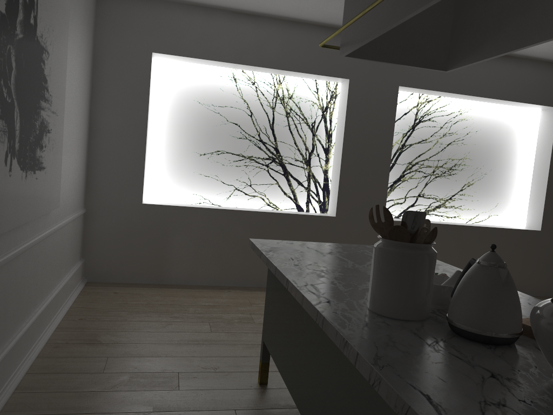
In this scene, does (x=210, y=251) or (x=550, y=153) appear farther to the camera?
(x=550, y=153)

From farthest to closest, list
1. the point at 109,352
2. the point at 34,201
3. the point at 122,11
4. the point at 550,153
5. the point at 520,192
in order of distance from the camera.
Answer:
1. the point at 520,192
2. the point at 550,153
3. the point at 122,11
4. the point at 109,352
5. the point at 34,201

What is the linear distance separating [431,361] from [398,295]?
0.93 feet

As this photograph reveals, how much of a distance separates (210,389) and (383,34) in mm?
1764

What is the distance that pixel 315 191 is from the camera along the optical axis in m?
4.81

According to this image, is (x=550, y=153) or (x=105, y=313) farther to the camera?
(x=550, y=153)

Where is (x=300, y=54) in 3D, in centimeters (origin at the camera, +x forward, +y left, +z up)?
(423, -21, 135)

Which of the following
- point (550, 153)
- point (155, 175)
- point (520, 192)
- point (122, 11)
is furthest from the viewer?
point (520, 192)

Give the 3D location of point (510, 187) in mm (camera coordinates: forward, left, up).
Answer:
(5295, -2588, 218)

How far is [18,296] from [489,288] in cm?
209

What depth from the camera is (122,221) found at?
4.05 m

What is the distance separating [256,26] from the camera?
4.12 metres

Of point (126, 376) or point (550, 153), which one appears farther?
point (550, 153)

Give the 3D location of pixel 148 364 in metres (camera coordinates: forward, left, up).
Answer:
(2.54, 0.68, -0.83)

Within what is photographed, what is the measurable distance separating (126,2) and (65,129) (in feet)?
4.75

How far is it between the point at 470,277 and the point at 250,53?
11.1 ft

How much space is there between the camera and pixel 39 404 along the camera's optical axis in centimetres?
205

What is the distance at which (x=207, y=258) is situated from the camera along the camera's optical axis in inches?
167

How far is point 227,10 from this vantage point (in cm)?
405

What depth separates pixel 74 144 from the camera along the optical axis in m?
3.35

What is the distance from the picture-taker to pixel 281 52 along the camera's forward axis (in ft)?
13.8

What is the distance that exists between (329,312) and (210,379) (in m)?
1.37

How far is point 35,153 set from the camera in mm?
2256
